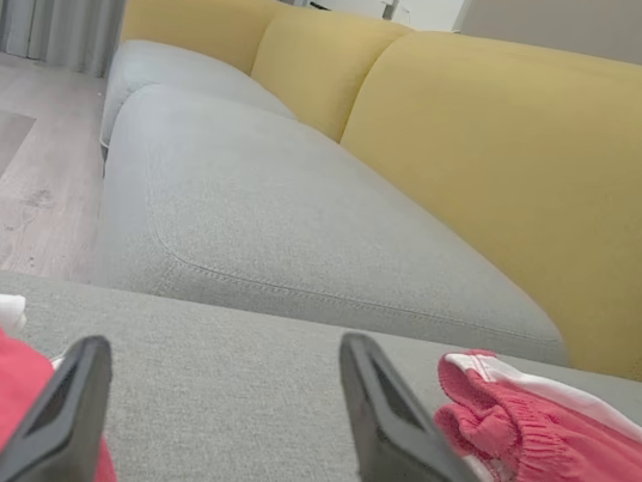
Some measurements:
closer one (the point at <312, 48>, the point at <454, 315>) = The point at <454, 315>
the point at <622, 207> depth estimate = 830 mm
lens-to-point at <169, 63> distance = 1928 mm
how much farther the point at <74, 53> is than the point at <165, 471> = 3122 mm
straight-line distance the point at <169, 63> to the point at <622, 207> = 1509 mm
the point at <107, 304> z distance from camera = 358 mm
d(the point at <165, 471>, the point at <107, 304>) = 161 mm
